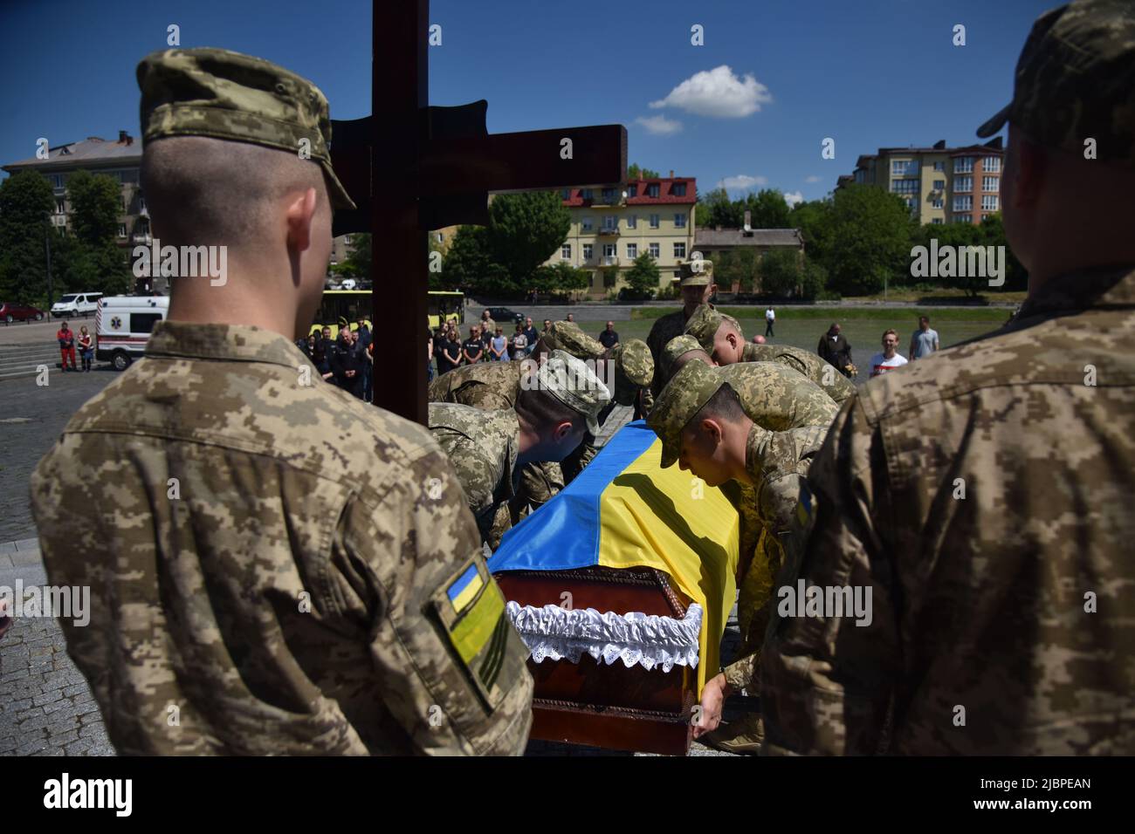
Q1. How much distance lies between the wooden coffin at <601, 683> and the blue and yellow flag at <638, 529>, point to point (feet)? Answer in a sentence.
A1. Measured in 3D, the distance from the wooden coffin at <601, 683> to the blue and yellow flag at <638, 529> is 1.6 ft.

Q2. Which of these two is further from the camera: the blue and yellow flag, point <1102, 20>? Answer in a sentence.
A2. Of the two, the blue and yellow flag and point <1102, 20>, the farther is the blue and yellow flag.

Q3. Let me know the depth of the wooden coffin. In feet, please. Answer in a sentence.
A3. The wooden coffin appears at a camera distance of 10.1 ft.

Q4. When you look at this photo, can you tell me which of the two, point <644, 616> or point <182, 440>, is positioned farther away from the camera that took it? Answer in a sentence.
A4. Of point <644, 616> and point <182, 440>, the one with the larger depth is point <644, 616>.

